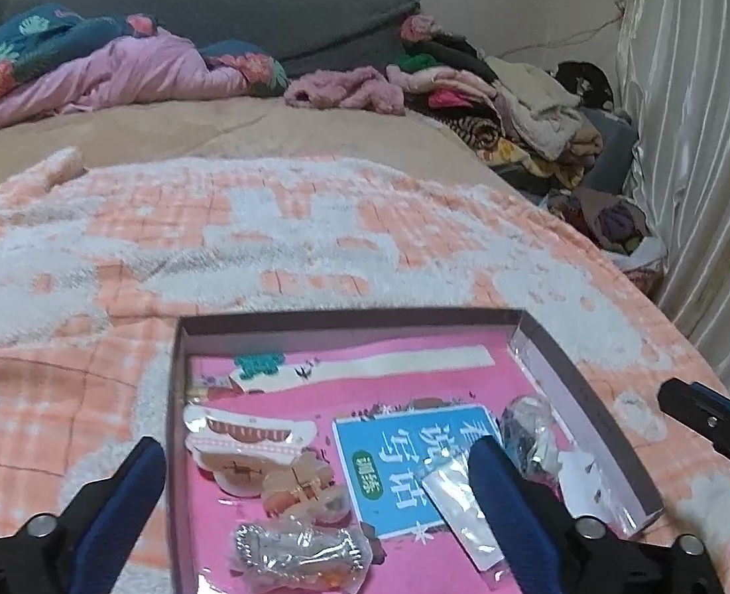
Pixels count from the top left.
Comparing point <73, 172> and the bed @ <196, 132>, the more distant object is the bed @ <196, 132>.
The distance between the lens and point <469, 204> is 0.661 m.
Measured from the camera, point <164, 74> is 1.051 m away.
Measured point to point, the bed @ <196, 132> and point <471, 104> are 1.106 m apart.
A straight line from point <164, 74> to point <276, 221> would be 0.989 m long.
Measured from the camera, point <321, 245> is 0.456 m away.
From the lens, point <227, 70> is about 1.189 m away.
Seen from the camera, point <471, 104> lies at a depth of 1.467 m.
